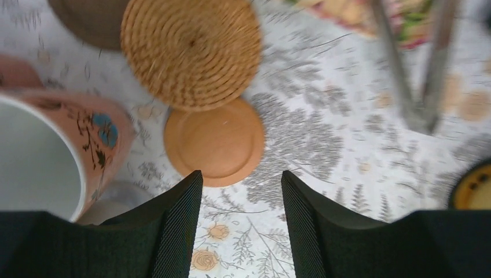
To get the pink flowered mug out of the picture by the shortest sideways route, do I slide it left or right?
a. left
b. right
a.
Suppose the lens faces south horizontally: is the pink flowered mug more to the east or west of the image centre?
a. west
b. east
b.
